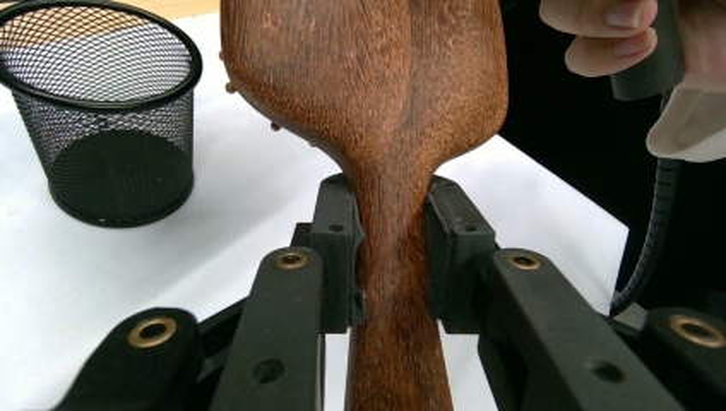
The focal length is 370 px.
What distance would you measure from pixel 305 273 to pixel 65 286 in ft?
0.65

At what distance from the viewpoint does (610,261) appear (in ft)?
1.21

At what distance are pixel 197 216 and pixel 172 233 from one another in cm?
2.0

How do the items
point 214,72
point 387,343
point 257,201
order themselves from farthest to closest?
1. point 214,72
2. point 257,201
3. point 387,343

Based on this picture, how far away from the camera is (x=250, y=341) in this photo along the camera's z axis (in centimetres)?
5.2

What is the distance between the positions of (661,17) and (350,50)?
0.476ft

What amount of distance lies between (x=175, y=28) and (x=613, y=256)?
0.43m

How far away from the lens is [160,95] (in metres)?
0.17

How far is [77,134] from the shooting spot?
0.549 feet

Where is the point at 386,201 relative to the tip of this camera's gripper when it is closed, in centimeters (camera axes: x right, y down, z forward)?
(-0.5, -0.7, -2.9)

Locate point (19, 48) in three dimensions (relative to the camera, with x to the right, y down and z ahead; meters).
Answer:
(-0.165, -0.075, 0.178)

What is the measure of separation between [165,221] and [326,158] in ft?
0.46

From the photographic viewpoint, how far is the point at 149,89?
227mm

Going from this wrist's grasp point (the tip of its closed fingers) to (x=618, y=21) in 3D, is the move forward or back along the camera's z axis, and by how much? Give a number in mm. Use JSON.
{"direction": "forward", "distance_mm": 25}

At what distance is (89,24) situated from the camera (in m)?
0.20

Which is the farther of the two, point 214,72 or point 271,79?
point 214,72

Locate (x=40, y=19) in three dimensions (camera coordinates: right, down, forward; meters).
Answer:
(-0.159, -0.092, 0.183)

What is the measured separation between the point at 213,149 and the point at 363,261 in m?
0.24

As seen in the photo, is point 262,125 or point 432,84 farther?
point 262,125

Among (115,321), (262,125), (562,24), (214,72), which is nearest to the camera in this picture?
(562,24)

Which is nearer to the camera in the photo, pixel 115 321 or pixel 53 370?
pixel 53 370

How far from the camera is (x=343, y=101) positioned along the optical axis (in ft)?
0.27

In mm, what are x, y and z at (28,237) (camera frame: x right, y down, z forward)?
(-186, 18, 205)

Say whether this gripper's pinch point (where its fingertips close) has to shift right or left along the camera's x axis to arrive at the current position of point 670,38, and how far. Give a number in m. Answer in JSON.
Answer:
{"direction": "right", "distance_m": 0.115}

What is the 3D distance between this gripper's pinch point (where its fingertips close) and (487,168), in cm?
31.6

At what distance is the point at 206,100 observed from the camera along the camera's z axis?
1.055ft

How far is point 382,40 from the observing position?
3.22 inches
